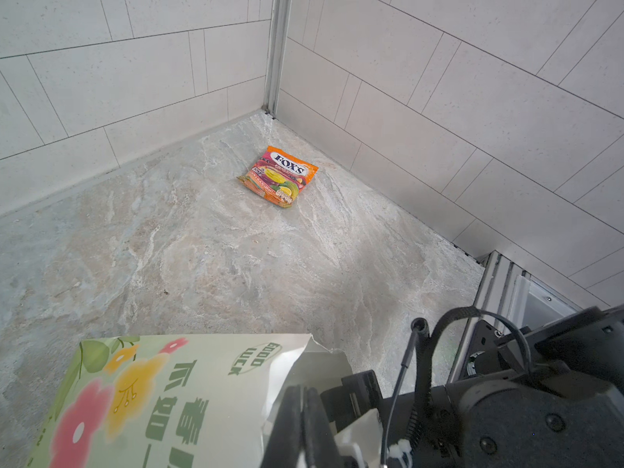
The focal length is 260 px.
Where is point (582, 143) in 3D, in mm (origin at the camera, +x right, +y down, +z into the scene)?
(475, -147, 500)

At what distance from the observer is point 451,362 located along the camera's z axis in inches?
18.17

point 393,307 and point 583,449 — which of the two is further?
point 393,307

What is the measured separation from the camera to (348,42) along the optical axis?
63.7 centimetres

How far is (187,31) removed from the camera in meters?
0.531

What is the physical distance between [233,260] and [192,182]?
207mm

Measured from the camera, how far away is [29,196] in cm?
44.5

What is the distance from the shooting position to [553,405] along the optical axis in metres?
0.119

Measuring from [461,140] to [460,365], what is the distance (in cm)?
43.2

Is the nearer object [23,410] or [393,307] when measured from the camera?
[23,410]

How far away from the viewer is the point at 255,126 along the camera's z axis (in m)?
0.736

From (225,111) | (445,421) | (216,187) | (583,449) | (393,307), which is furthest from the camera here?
(225,111)

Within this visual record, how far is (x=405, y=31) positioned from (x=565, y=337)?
59.6 cm

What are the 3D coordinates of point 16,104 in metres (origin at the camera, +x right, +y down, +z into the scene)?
(-0.446, -0.184, 0.377)

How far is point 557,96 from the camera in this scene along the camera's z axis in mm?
491

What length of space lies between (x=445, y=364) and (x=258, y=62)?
796 mm

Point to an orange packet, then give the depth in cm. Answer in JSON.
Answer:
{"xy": [279, 176], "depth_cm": 58.6}

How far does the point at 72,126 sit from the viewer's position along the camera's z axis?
0.450 m
